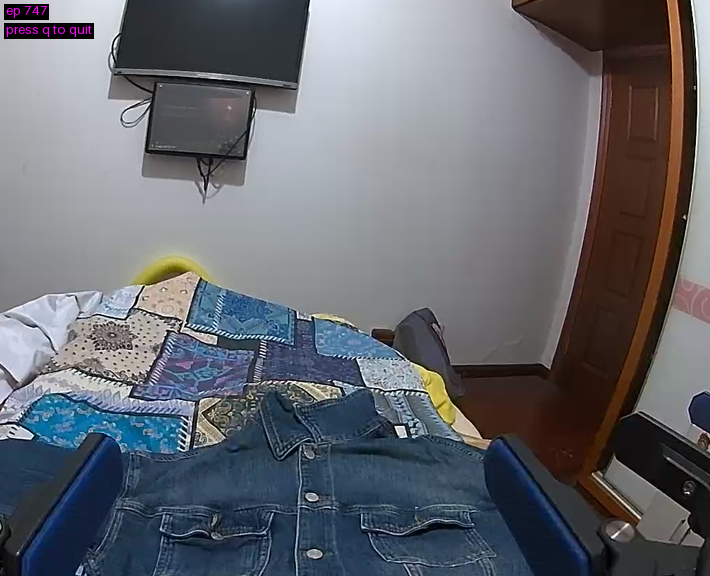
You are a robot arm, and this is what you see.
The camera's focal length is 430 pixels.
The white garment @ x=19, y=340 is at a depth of 68 centimeters.
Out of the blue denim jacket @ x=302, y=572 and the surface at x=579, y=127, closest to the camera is the blue denim jacket @ x=302, y=572.
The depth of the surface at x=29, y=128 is 133 centimeters.
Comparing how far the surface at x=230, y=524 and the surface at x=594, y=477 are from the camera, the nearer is the surface at x=230, y=524.
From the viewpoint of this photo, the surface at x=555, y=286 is 250 centimeters away.
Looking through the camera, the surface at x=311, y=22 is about 163 centimeters away.
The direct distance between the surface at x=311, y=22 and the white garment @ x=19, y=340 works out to 166 centimeters.
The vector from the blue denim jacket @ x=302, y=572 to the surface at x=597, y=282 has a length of 242 centimeters.
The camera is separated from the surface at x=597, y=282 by 224 centimeters.
